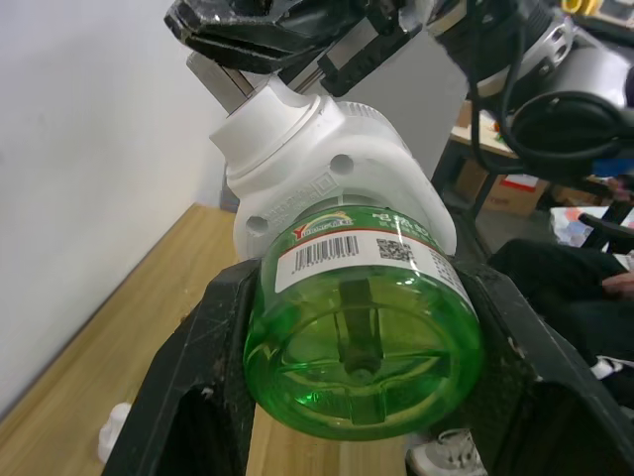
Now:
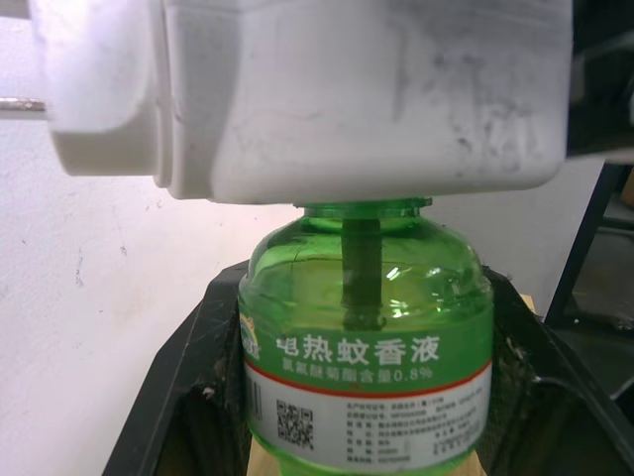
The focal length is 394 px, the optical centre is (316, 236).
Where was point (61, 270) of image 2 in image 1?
out of view
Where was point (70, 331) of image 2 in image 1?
out of view
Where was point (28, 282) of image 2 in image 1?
out of view
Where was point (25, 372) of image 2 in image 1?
out of view
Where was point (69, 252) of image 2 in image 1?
out of view
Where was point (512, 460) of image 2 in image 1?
on the gripper
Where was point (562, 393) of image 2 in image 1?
on the gripper
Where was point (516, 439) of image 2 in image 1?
on the gripper
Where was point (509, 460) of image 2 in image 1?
on the gripper
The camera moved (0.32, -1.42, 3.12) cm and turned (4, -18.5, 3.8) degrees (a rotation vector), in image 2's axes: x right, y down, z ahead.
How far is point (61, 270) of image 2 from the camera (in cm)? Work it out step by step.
Match in image 1: out of view, so can't triangulate
Depth by eye ≈ 21.0 cm
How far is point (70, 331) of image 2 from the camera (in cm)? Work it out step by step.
Match in image 1: out of view, so can't triangulate
Depth by eye ≈ 22.0 cm
